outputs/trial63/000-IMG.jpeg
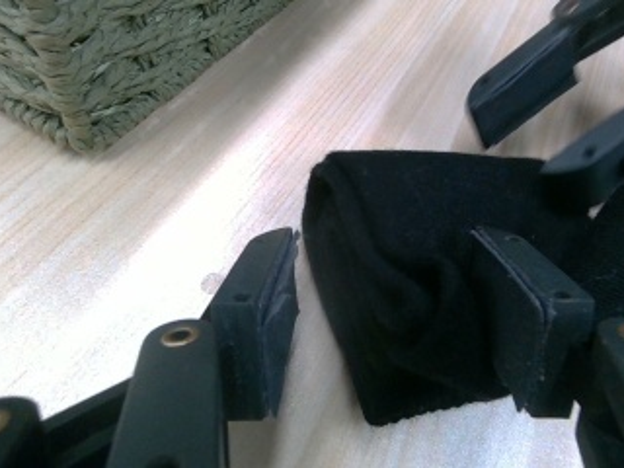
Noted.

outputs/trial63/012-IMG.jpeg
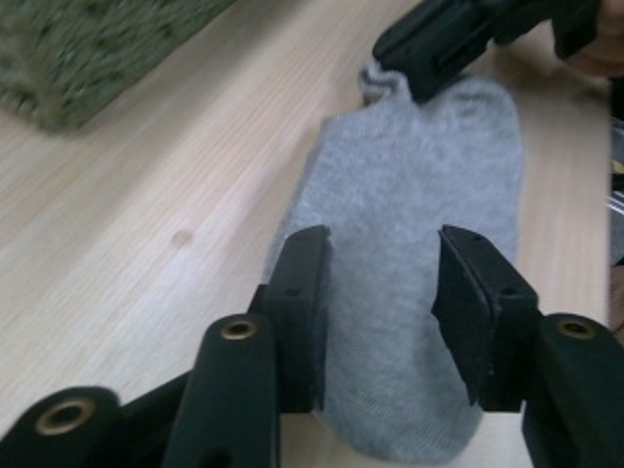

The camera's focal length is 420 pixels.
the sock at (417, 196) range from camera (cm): 15
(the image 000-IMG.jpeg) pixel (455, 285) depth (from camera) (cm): 9
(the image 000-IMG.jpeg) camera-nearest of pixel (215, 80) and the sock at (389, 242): sock at (389, 242)
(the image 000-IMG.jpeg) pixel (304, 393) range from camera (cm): 11
